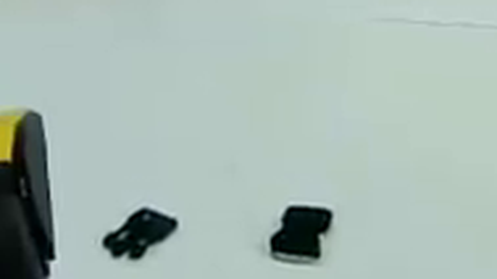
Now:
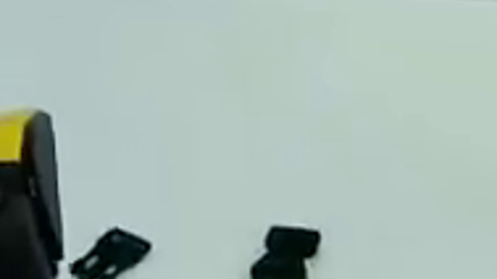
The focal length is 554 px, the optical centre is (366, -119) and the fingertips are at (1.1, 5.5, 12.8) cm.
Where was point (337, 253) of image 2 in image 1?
[347, 235]
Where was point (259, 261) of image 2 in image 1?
[276, 235]
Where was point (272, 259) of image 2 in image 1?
[288, 234]
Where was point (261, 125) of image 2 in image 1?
[276, 128]
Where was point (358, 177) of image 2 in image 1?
[367, 180]
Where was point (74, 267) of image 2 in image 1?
[107, 240]
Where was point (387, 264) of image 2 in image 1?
[393, 243]
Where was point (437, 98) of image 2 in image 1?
[440, 109]
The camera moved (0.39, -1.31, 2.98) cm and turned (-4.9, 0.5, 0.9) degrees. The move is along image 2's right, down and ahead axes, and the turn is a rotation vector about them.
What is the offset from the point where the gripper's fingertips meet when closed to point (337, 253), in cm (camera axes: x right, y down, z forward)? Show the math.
In image 1: (347, 235)
Lens distortion: too large to triangulate
Estimated depth: about 17.1 cm
Right of the camera: about -1.1 cm
Down from the camera: about 13.7 cm
Offset = (right, down, depth) - fingertips = (-1.1, 13.7, 17.1) - (1.1, 5.5, 12.8) = (-2.2, 8.2, 4.3) cm
Between the fingers? no
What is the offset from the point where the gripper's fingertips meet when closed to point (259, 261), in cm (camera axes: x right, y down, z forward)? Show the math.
In image 1: (276, 235)
Lens distortion: too large to triangulate
Estimated depth: about 15.9 cm
Right of the camera: about -3.8 cm
Down from the camera: about 13.4 cm
Offset = (right, down, depth) - fingertips = (-3.8, 13.4, 15.9) - (1.1, 5.5, 12.8) = (-4.9, 7.9, 3.1) cm
Between the fingers? no
